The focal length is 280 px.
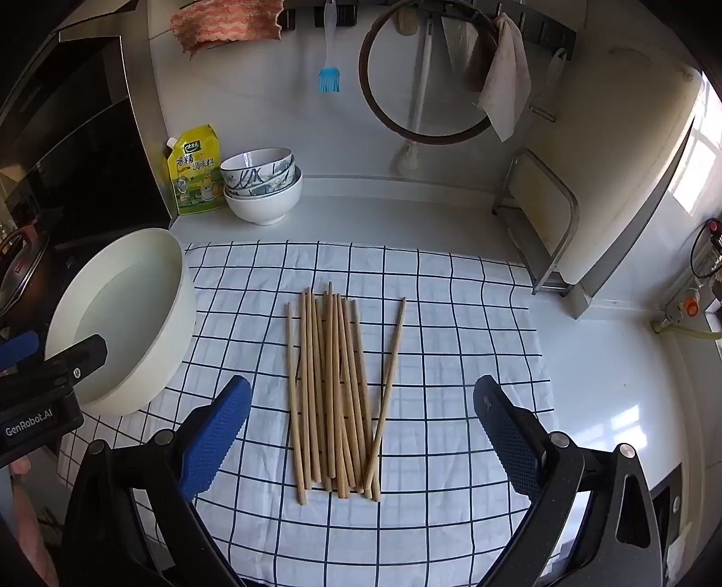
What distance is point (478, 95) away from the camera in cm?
32.3

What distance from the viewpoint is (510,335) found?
13.17 inches

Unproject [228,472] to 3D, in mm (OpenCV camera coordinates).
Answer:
(-137, 168, 222)

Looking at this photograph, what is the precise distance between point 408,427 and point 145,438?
31.1cm

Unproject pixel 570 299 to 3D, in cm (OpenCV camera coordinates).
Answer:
(35.2, -1.4, 37.4)

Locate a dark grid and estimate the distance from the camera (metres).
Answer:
(451,361), 0.311 metres

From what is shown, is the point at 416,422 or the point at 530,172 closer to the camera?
the point at 416,422

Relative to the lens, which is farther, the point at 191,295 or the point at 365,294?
the point at 365,294

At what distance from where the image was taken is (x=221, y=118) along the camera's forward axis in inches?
14.45

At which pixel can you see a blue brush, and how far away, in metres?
(330, 79), 0.286 metres

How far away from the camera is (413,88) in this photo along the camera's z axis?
339 millimetres

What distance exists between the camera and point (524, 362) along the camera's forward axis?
30.9 cm

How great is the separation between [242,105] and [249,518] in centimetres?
58.9

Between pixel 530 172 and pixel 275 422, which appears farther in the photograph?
pixel 530 172

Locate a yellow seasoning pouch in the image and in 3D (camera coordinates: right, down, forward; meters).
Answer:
(194, 172), at (-0.334, -0.269, 0.426)

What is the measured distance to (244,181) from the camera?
0.35 m

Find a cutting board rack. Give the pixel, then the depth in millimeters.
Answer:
(542, 226), 355 millimeters

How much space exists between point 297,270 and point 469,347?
0.25m

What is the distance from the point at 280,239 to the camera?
0.39m

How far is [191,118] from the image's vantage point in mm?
353

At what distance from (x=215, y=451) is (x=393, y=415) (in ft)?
0.74
